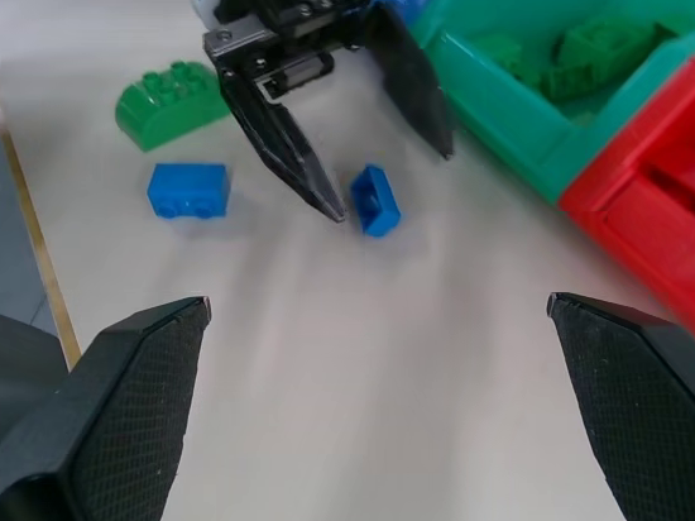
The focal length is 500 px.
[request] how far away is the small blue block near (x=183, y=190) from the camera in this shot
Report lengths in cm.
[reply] 21.4cm
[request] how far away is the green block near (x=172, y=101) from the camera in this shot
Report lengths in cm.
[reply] 24.6cm
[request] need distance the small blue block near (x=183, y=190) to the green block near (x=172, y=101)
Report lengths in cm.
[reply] 6.1cm
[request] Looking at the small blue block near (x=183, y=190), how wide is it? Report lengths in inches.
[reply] 0.9in
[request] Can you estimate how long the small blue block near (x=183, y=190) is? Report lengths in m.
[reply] 0.034m
